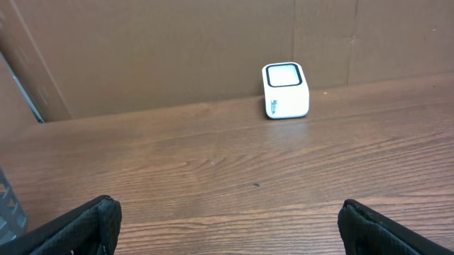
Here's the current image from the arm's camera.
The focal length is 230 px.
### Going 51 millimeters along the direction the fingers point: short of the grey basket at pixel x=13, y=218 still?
Yes.

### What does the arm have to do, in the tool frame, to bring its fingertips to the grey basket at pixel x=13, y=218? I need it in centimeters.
22.3 centimeters to the left, then 11.7 centimeters down, then 10.1 centimeters forward.

